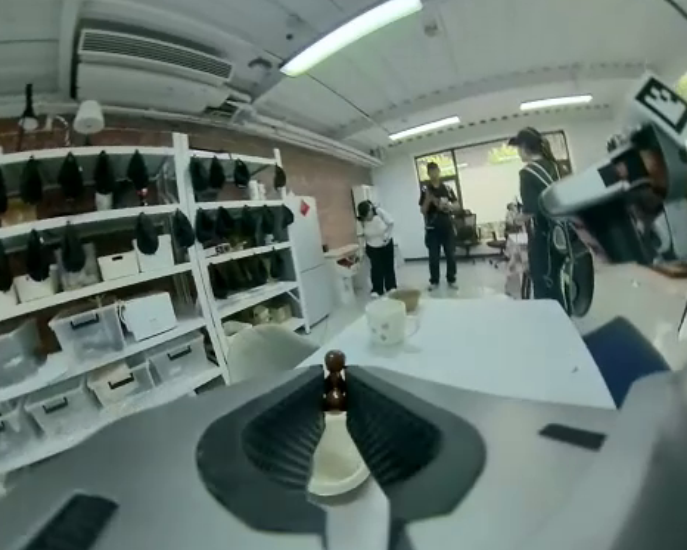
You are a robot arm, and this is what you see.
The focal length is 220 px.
> Please report how much more distance separates the camera from the spot at pixel (164, 348) than from the spot at pixel (130, 329).
around 0.25 meters
> When you look at this picture and think about how far things are from the camera, which would you say is nearer, the cup at (386, 323) or the spot at pixel (472, 161)?
the cup at (386, 323)
> How far does the camera sit from the spot at pixel (285, 149)?
around 3.32 meters
